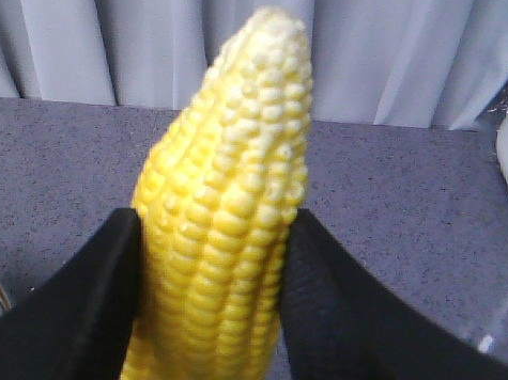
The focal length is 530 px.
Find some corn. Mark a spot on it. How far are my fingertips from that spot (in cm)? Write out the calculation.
Where the fingertips would meet: pixel (213, 248), depth ≈ 12.0 cm
Corn: pixel (221, 186), depth ≈ 10.2 cm
Forward = object depth − fingertip depth = 10.2 − 12.0 = -1.8 cm
Right of the fingertips ≈ 0.2 cm
Down from the fingertips ≈ -1.7 cm
Straight-line distance = √(forward² + right² + down²) = √((-1.8)² + 0.2² + (-1.7)²) = 2.5 cm
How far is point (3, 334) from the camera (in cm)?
6.9
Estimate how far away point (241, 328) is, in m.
0.109
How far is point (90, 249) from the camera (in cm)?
9.5
